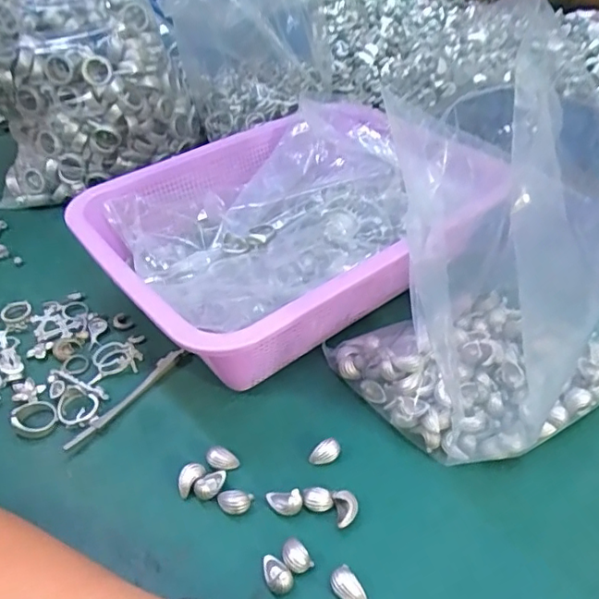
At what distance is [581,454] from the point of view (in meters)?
0.333

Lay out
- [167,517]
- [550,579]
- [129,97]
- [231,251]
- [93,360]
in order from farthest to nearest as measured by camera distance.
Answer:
[129,97] > [231,251] > [93,360] > [167,517] > [550,579]

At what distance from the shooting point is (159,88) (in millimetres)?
526

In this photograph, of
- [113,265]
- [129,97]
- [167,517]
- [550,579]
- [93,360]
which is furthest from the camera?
[129,97]

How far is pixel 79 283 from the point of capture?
17.84 inches

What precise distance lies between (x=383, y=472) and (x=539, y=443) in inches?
3.86

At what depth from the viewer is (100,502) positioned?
0.319 meters

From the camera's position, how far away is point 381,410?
35.8 centimetres

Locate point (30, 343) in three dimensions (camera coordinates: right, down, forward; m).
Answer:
(-0.205, 0.033, 0.420)

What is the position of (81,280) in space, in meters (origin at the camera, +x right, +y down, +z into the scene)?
(-0.180, -0.016, 0.456)

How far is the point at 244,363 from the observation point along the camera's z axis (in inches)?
12.82

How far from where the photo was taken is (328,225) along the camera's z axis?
0.439 meters

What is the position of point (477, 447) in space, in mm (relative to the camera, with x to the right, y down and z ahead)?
(106, 88, 328)

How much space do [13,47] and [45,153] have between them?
101 millimetres

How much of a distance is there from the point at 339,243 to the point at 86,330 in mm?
206

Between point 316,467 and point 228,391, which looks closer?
point 316,467

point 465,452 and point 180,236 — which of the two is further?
point 180,236

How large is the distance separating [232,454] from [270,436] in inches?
1.07

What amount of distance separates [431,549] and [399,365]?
0.361 ft

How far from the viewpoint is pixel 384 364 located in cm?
36.0

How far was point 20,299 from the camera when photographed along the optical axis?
45.3cm

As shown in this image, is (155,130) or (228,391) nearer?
(228,391)

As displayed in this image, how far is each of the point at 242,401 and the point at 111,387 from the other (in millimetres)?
92
